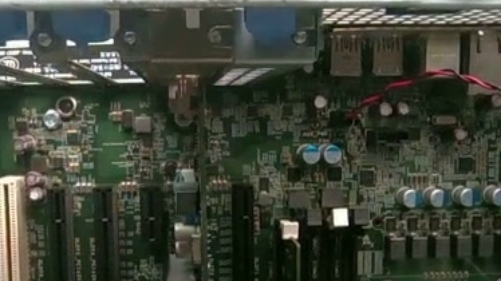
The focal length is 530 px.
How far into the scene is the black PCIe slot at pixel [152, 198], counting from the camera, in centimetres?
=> Approx. 23.5 cm
